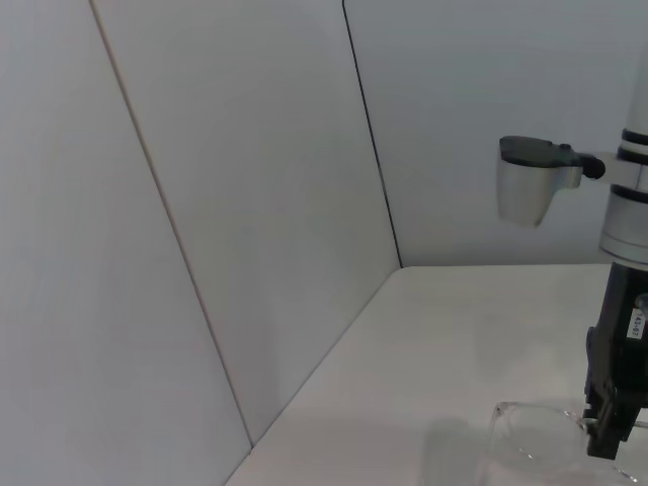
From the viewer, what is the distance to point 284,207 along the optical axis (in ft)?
2.117

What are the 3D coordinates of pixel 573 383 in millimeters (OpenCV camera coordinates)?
(241, 129, 585)

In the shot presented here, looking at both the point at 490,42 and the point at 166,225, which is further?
the point at 490,42

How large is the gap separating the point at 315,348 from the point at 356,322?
10.2 centimetres

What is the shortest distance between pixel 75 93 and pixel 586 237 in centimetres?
64.4

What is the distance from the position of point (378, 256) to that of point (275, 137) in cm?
28.1

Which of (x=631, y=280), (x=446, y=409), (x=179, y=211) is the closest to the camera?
(x=631, y=280)

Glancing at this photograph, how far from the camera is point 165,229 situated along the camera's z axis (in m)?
0.497

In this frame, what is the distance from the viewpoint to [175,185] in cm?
50.6

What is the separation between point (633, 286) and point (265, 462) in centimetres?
36.8

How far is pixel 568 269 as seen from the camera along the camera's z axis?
789 mm

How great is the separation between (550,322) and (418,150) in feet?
0.915

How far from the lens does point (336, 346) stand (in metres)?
0.740

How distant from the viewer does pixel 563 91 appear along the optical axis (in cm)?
74.0

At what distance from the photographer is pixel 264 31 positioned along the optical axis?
61.8 centimetres

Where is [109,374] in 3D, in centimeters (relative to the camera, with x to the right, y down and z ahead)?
(-14.9, 9.2, 44.7)

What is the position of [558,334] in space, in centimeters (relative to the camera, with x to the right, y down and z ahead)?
(25.7, 9.4, 66.2)

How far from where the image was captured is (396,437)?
0.572 metres

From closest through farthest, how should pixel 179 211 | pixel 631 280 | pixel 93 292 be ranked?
pixel 631 280 < pixel 93 292 < pixel 179 211

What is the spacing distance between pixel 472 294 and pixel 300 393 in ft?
0.871

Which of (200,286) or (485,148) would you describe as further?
(485,148)

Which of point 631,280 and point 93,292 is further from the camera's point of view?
point 93,292

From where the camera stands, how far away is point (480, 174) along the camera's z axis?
80.9 centimetres
